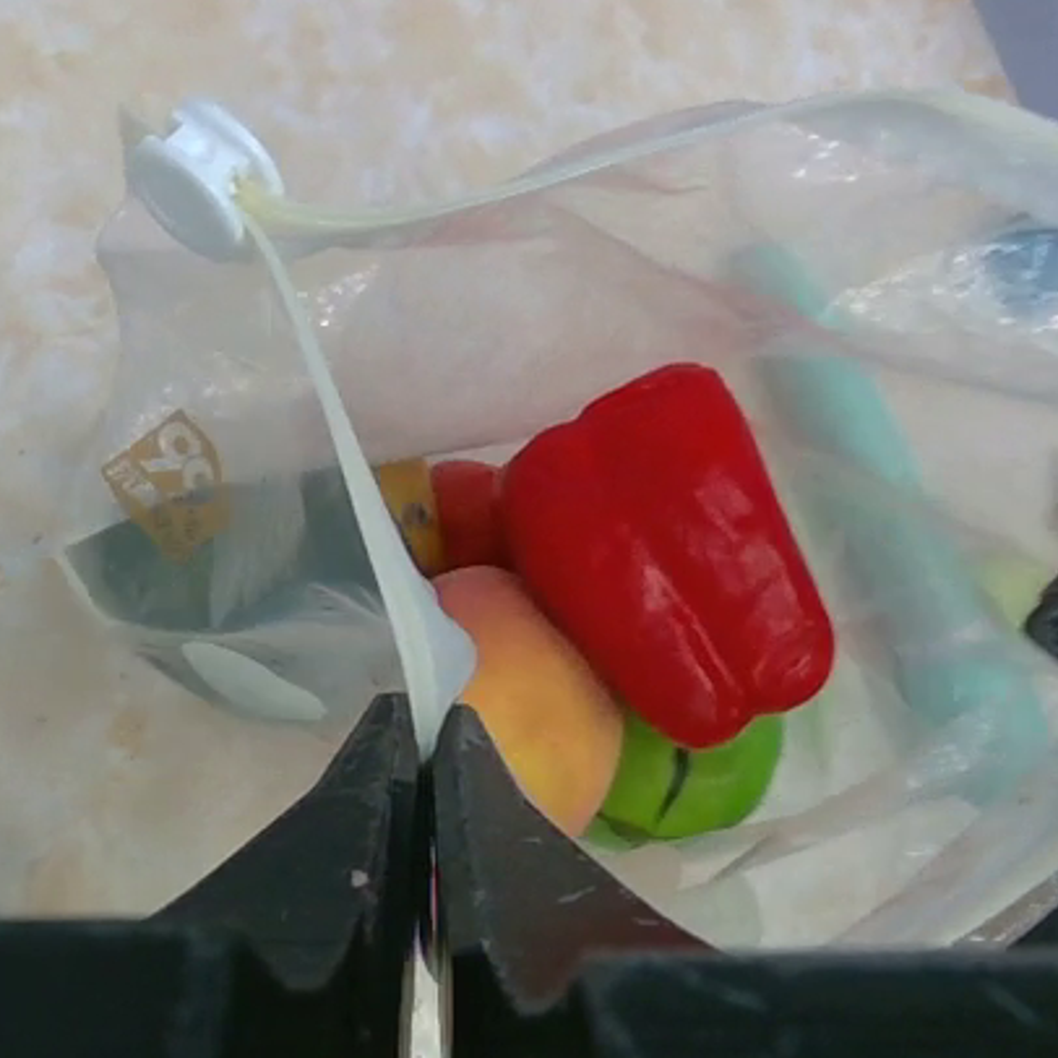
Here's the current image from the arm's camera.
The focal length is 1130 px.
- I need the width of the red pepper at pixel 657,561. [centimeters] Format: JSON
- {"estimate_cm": 5.3}
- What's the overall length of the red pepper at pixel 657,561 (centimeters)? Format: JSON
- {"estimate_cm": 7.5}
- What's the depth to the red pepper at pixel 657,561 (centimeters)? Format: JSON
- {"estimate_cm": 23.9}
